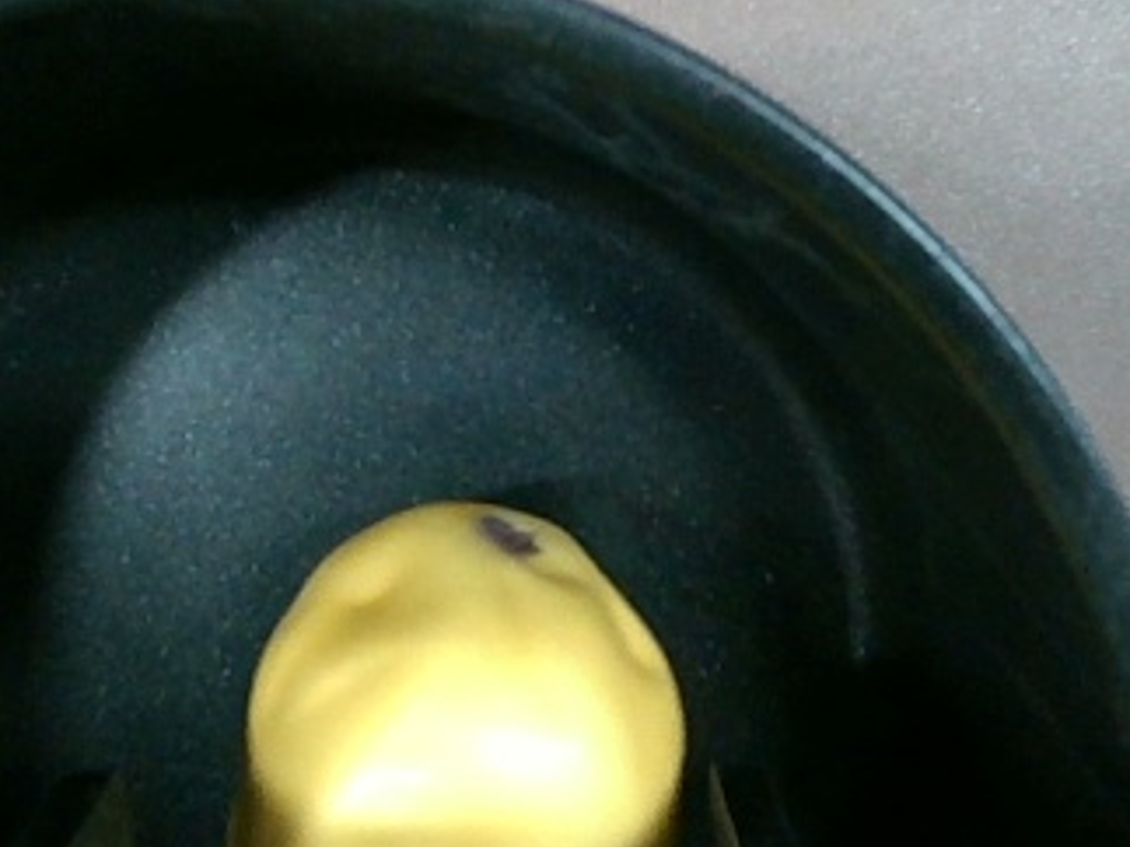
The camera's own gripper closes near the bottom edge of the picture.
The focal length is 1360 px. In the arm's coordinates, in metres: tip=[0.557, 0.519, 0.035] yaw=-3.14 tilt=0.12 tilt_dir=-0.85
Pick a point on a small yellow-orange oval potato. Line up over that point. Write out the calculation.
Small yellow-orange oval potato: at (442, 834)
Going straight down, the gripper lands at: (419, 820)
Offset right in the image: about 0.005 m
Offset up in the image: about 0.008 m
Image right, in the arm's axes = (cos(yaw), sin(yaw)) = (cos(-3.14), sin(-3.14)) = (-1.000, -0.002)
Image up, in the arm's axes = (-sin(yaw), cos(yaw)) = (0.002, -1.000)
Move = offset right * image right + offset up * image up = 0.005 * (-1.000, -0.002) + 0.008 * (0.002, -1.000) = (-0.005, -0.008) m
New position = tip + move = (0.557, 0.519) + (-0.005, -0.008) = (0.552, 0.511) m
Length of the move = sqrt((-0.005)^2 + (-0.008)^2) = 0.009 m
Lined up before the move (within 0.02 m)? 0.009 < 0.02, so yes
